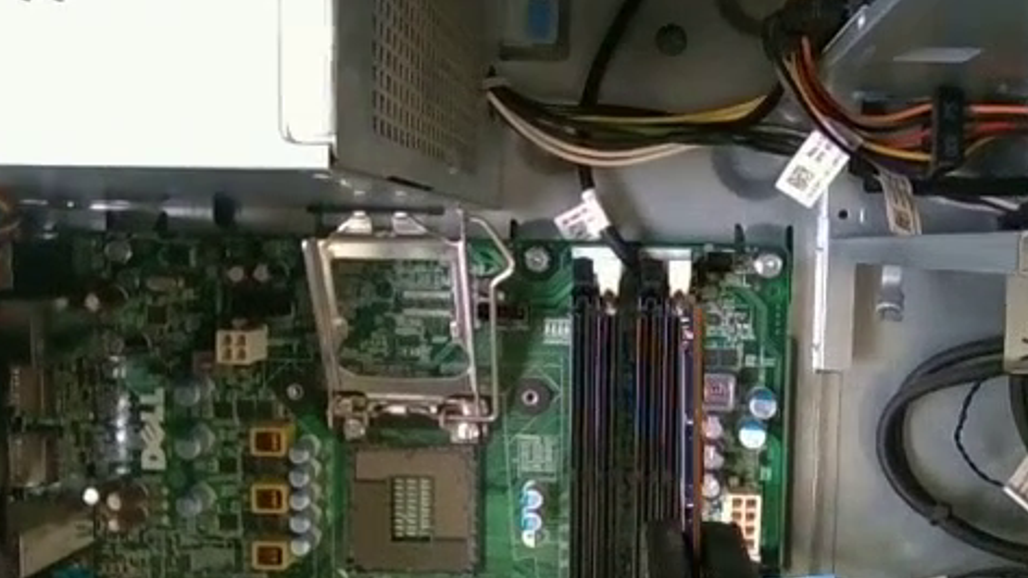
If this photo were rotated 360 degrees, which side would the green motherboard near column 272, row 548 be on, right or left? left
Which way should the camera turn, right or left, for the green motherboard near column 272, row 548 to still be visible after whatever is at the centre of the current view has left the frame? left
